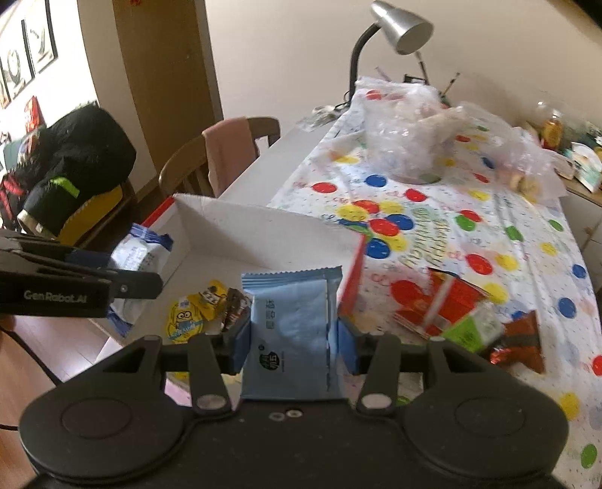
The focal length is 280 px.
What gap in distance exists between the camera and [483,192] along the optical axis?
1.696 feet

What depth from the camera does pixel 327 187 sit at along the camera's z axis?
0.547 meters

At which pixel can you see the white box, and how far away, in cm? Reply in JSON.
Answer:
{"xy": [263, 229], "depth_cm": 35.9}

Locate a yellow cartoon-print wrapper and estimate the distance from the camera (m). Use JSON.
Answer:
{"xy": [184, 320], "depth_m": 0.342}

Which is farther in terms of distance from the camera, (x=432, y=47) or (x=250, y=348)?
(x=432, y=47)

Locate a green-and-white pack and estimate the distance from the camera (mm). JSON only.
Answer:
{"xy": [474, 331], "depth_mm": 263}

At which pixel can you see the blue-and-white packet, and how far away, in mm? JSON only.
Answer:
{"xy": [137, 256], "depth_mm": 177}

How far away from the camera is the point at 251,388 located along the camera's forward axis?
0.121 metres

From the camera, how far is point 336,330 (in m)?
0.135

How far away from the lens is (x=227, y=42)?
2.931 feet

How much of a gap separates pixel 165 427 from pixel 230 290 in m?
0.281

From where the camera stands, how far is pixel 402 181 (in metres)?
0.542

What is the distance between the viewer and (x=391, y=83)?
0.523m

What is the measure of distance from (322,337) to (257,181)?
1.655 feet

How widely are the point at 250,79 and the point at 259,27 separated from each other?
0.241 m

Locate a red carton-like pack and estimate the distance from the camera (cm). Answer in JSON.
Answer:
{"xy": [440, 301], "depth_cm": 31.8}

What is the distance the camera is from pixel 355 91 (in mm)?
776

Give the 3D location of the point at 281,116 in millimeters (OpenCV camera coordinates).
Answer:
(-56, -583, 1070)

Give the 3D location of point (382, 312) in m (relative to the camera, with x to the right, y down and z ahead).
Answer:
(0.113, 0.074, 0.347)

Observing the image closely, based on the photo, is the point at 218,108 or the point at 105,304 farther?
the point at 218,108

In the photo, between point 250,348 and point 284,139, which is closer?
point 250,348

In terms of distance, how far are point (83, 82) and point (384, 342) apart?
7.084 feet

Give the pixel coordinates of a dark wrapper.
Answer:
[235, 307]
